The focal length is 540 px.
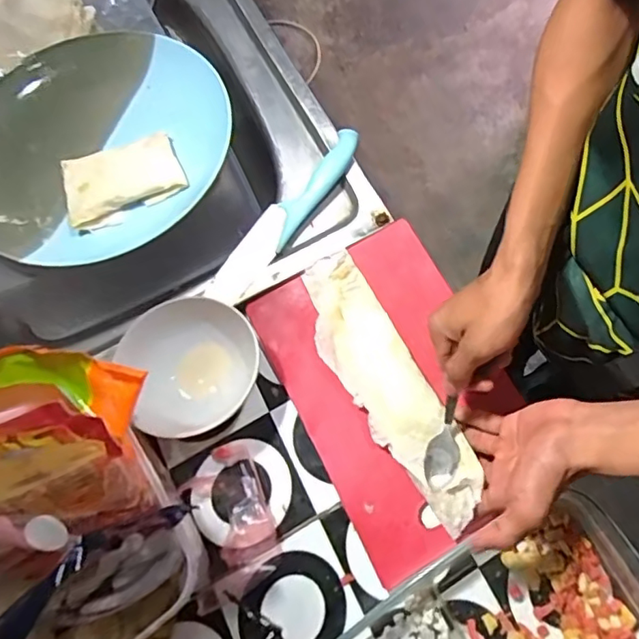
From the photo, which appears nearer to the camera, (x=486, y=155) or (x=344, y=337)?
(x=344, y=337)

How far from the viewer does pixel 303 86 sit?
593 mm

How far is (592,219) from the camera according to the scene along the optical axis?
369mm

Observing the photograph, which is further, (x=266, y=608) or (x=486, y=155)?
(x=486, y=155)

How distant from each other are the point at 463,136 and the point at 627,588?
48.64 inches

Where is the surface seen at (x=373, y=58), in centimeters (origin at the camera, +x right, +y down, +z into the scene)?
(16.2, -79.4, 153.5)

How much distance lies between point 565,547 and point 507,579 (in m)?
0.06

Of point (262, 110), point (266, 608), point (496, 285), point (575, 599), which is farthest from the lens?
point (262, 110)

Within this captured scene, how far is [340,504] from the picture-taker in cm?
50.2

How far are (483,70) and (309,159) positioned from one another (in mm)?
1173

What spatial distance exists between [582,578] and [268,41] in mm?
620

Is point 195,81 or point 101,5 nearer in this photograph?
point 195,81

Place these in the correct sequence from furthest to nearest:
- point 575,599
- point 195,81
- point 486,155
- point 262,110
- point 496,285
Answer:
point 486,155 > point 262,110 > point 195,81 > point 575,599 > point 496,285

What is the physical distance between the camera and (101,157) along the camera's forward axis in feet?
1.74

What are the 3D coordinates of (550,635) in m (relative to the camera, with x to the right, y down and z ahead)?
(0.187, 0.249, 0.450)

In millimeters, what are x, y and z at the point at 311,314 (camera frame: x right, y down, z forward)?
(-5, -8, 529)

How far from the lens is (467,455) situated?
459 mm

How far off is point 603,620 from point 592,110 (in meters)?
0.40

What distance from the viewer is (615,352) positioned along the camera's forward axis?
1.320ft

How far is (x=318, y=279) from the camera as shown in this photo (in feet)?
1.75

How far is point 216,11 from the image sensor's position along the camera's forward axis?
64.1 centimetres

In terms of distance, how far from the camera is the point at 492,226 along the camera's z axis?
1.36m

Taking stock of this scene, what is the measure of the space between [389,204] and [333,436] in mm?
983
